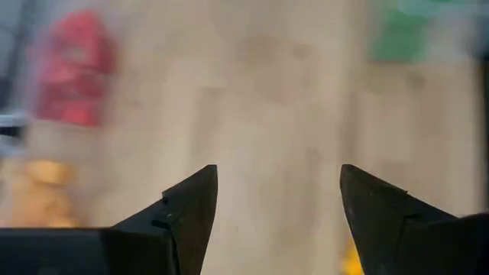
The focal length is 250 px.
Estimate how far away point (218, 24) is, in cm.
41.7
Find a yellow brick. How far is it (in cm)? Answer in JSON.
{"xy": [48, 172], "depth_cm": 39.5}
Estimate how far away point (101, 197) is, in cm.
39.1
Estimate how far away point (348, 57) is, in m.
0.379
